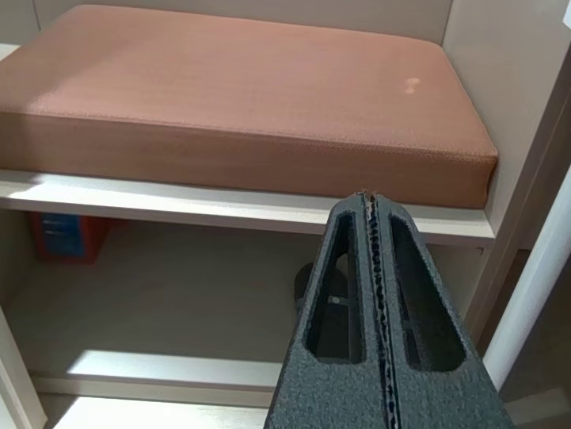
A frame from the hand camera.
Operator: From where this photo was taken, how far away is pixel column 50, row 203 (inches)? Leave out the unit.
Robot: 25
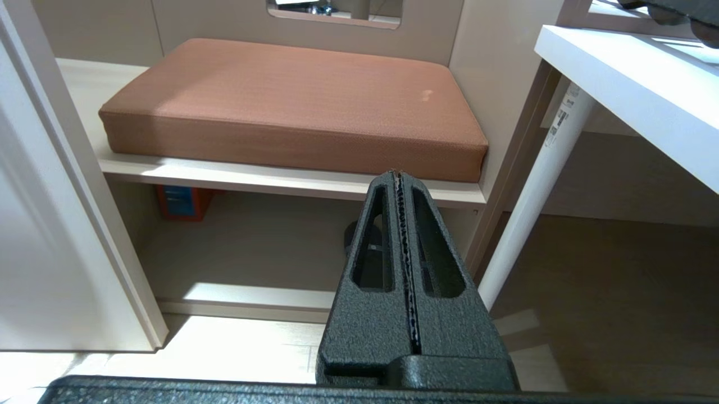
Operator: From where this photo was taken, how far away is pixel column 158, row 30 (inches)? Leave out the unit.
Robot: 35
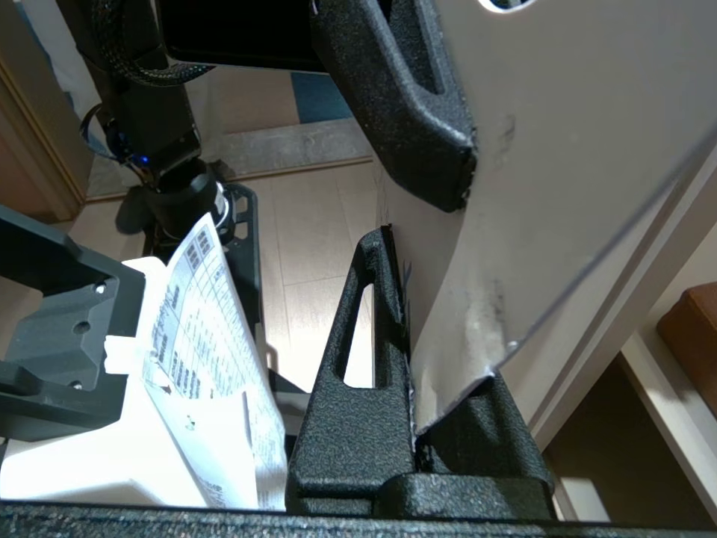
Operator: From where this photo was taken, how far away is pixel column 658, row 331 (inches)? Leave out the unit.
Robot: 23
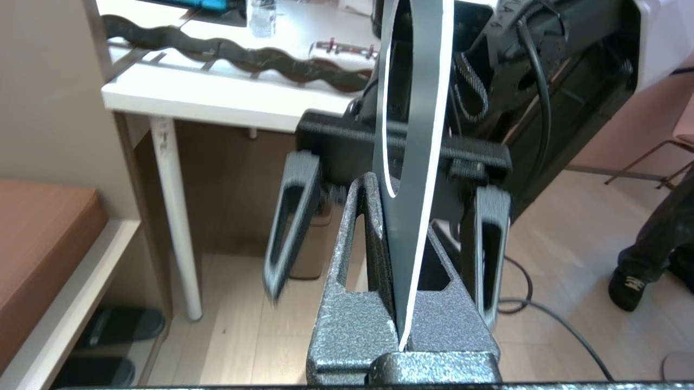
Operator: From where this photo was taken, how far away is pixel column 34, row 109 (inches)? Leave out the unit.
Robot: 22
